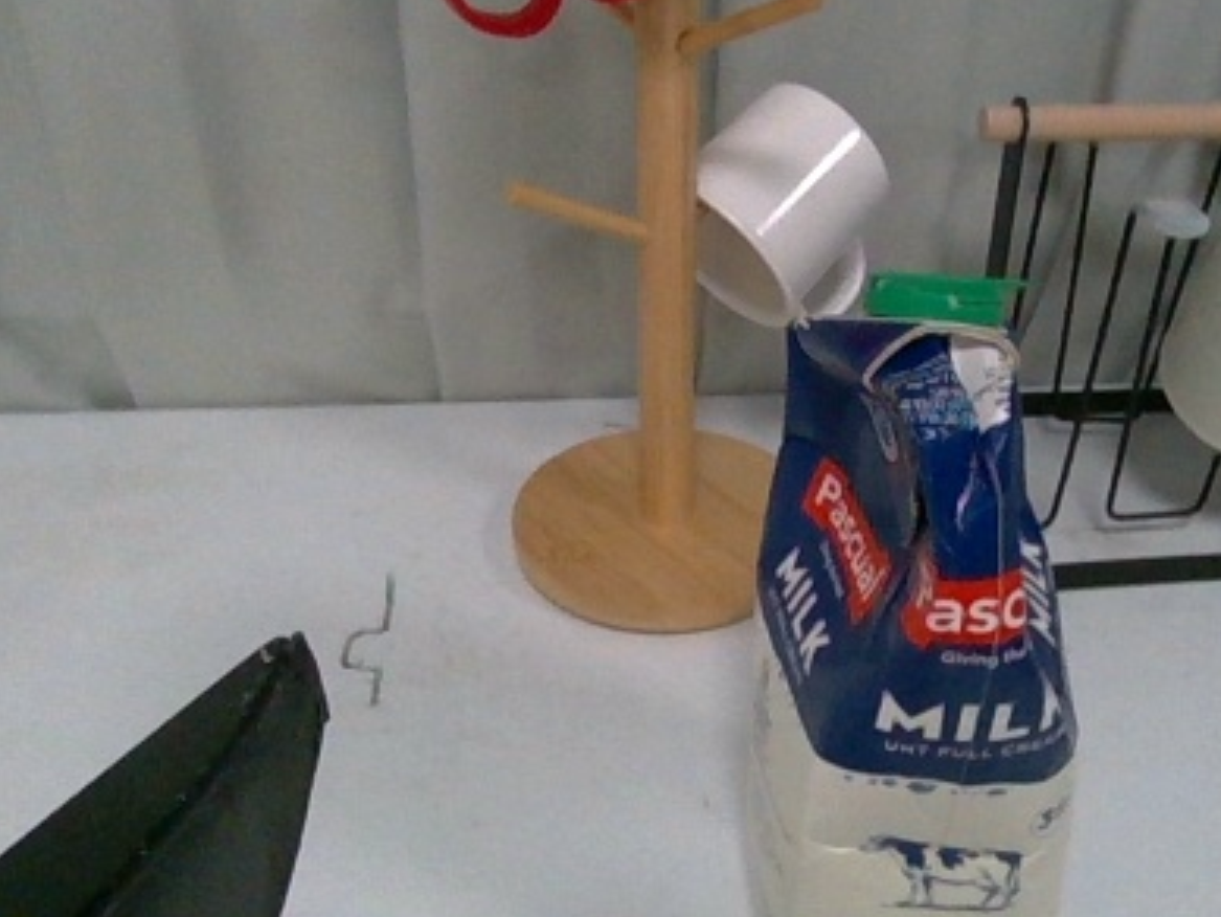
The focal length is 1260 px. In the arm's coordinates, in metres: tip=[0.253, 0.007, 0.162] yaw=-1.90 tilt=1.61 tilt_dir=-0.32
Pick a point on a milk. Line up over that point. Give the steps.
Milk: pixel (914, 695)
Where the gripper would land: below the image
Offset right in the image: about 0.040 m
Offset up in the image: about 0.120 m
Image right, in the arm's axes = (cos(yaw), sin(yaw)) = (cos(-1.90), sin(-1.90)) = (-0.323, -0.946)
Image up, in the arm's axes = (-sin(yaw), cos(yaw)) = (0.946, -0.323)
Move = offset right * image right + offset up * image up = 0.040 * (-0.323, -0.946) + 0.120 * (0.946, -0.323) = (0.101, -0.077) m
Target = tip + move = (0.253, 0.007) + (0.101, -0.077) = (0.354, -0.070) m
Length of the move = sqrt(0.101^2 + (-0.077)^2) = 0.127 m
Lined up before moving (within 0.02 m)? 0.127 >= 0.02, so no
